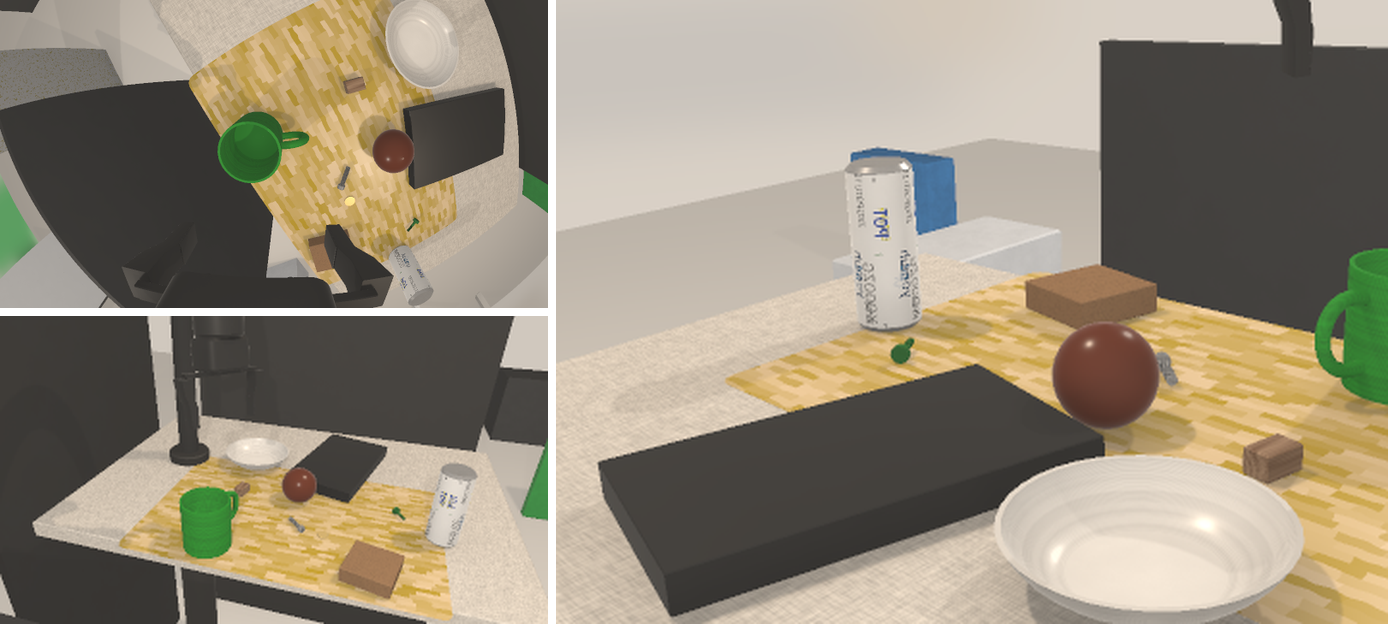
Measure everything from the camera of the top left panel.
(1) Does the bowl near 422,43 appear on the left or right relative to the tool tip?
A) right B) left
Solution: A
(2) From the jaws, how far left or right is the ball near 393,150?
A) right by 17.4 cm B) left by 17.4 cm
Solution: A
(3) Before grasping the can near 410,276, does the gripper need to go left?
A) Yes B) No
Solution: B
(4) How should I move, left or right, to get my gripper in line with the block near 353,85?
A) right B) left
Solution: A
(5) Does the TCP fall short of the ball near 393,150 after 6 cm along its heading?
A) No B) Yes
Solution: B
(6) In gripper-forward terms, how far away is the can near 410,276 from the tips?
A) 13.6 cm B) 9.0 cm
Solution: A
